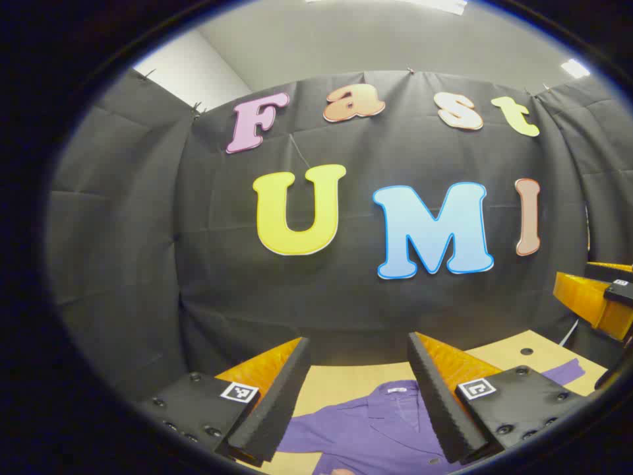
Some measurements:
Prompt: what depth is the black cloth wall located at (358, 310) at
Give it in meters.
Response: 0.896 meters

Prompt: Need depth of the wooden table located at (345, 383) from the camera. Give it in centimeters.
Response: 77.6 centimeters

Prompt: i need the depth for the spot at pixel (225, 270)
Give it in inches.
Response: 44.2 inches

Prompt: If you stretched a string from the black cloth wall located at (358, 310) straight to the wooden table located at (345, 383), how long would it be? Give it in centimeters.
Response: 43.9 centimeters

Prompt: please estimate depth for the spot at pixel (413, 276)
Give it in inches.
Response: 31.6 inches

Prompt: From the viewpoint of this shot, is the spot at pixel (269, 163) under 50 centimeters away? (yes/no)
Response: no

